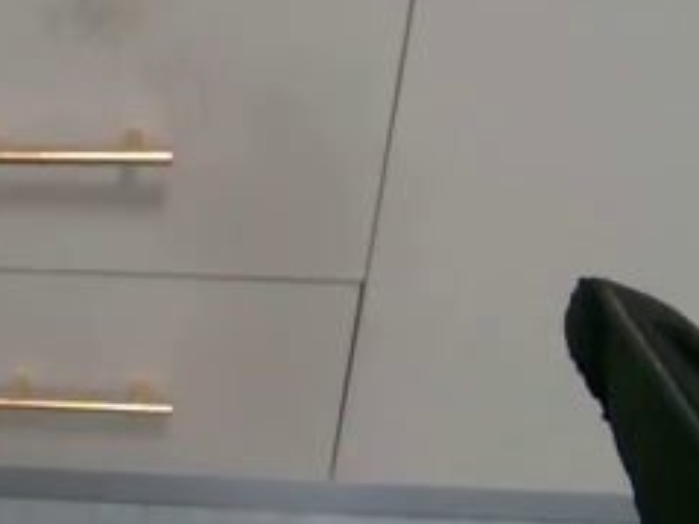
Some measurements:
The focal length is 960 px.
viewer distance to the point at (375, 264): 27 in
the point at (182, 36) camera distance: 22 in
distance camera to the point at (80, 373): 29 in
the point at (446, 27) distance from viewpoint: 23 in
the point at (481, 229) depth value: 27 in
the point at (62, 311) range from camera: 28 in
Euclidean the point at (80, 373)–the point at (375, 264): 10 in
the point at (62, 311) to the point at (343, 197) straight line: 9 in
